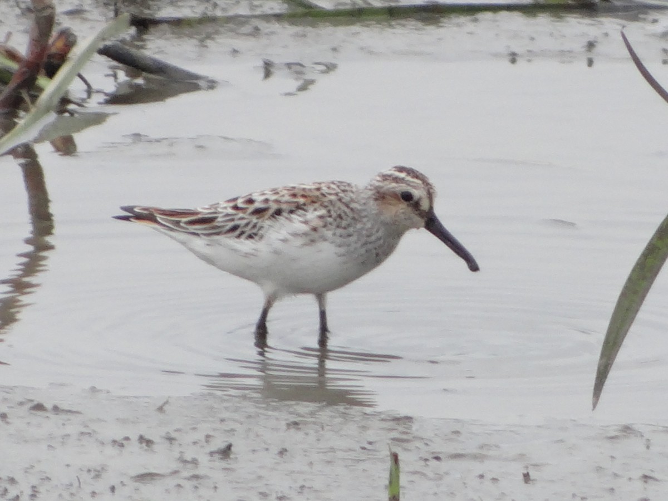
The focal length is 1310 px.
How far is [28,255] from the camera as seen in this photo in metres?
9.20

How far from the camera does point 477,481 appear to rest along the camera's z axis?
5.54 m

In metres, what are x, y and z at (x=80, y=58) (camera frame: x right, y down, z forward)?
(-2.09, -1.58, 10.82)

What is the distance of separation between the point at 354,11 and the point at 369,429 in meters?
9.56

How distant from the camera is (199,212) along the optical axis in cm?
830

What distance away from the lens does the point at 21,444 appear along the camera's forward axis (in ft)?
19.4

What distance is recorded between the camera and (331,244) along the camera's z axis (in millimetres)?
7734

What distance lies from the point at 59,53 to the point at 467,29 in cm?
526

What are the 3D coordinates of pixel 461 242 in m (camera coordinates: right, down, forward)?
(0.94, -0.06, 9.65)

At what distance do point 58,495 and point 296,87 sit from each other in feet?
28.1

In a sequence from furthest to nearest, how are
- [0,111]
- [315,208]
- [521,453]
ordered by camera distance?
[0,111] > [315,208] > [521,453]

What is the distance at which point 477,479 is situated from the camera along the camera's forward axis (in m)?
5.56

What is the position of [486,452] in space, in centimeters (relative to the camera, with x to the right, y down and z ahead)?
(69, 91, 589)

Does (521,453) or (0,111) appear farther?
(0,111)

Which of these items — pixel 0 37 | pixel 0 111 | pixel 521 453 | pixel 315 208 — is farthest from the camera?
pixel 0 37

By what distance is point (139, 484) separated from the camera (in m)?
5.46

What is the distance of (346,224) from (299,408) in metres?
1.56

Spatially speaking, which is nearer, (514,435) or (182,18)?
(514,435)

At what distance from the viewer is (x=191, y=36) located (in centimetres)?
1493

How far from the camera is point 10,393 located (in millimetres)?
6621

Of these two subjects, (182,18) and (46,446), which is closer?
(46,446)

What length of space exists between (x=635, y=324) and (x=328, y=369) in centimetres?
205

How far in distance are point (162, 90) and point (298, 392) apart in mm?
7068
